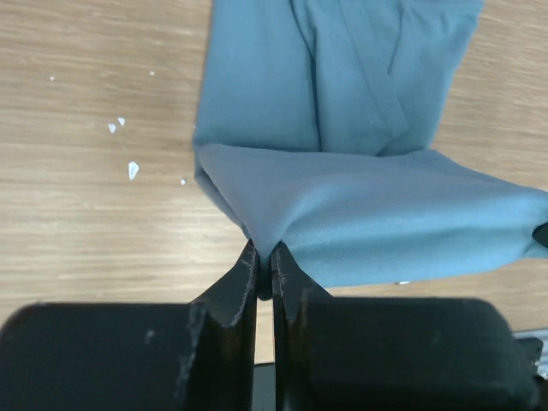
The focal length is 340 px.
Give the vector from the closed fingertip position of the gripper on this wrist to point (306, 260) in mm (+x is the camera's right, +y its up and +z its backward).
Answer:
(19, -8, -15)

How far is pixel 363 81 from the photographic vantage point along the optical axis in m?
0.348

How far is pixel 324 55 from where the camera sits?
333 mm

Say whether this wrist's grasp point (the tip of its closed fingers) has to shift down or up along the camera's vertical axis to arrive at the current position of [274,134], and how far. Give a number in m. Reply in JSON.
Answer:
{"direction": "up", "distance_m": 0.092}

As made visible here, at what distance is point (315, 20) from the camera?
32.5 centimetres

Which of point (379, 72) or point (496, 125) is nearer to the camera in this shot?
point (379, 72)

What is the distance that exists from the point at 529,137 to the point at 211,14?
429 millimetres

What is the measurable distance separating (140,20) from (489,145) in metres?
0.424

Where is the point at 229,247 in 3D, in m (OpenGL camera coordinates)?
(-0.047, -0.042, -0.356)

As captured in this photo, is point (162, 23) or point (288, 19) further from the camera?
point (288, 19)

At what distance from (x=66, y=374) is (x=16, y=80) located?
0.335m

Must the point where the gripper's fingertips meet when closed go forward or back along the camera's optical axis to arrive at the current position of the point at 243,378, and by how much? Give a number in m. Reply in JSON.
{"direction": "back", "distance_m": 0.084}

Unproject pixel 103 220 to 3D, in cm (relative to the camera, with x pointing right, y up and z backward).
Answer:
(-16.2, -1.2, -31.5)

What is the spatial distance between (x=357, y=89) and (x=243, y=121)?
0.124 metres

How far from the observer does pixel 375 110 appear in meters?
0.356

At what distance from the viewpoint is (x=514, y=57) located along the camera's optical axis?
1.346 ft

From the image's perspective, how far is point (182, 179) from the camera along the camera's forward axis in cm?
32.8

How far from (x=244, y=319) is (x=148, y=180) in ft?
0.920

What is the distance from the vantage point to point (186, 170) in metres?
0.328

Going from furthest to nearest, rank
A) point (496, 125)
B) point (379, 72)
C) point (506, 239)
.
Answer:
point (496, 125)
point (379, 72)
point (506, 239)

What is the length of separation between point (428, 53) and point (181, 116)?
27.7cm

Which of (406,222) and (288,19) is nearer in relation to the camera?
(406,222)

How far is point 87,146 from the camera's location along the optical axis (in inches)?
11.76

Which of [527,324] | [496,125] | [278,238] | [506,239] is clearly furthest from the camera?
[527,324]

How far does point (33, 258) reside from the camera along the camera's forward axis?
0.305 metres

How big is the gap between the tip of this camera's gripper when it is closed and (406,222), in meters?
0.084

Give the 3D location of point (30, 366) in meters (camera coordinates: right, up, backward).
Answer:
(-0.022, -0.014, -0.030)
